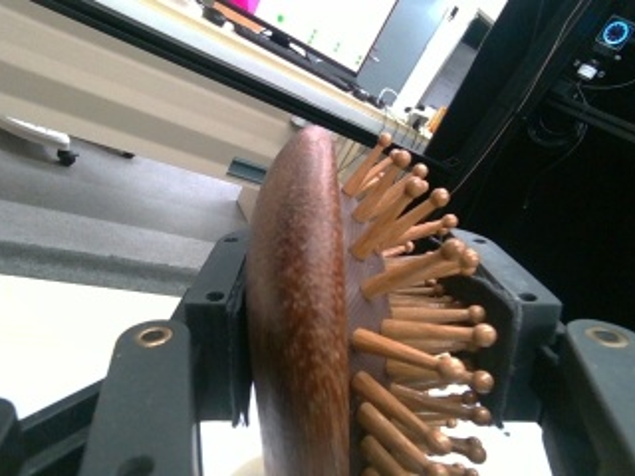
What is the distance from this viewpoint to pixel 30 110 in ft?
3.544

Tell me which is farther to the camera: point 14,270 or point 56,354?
point 14,270

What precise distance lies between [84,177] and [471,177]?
4.510ft

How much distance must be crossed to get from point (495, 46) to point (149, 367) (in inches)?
51.65

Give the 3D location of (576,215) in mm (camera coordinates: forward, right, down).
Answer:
(1238, 736, -65)

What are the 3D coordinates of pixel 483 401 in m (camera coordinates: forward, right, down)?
(0.084, 0.032, 0.032)

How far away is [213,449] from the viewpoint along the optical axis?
0.259 metres

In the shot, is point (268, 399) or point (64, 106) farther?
point (64, 106)

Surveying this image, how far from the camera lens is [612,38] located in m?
1.162

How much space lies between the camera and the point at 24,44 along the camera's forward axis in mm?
990

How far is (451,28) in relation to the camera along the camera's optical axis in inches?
188.94

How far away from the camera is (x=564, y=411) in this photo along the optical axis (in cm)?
7.1

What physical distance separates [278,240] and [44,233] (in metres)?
1.430

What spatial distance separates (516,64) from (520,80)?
45mm

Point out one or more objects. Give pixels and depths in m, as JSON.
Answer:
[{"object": "brush", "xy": [302, 326], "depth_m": 0.067}]

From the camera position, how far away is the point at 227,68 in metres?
0.889

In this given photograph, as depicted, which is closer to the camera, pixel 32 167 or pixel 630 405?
pixel 630 405

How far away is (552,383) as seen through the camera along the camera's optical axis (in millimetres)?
74
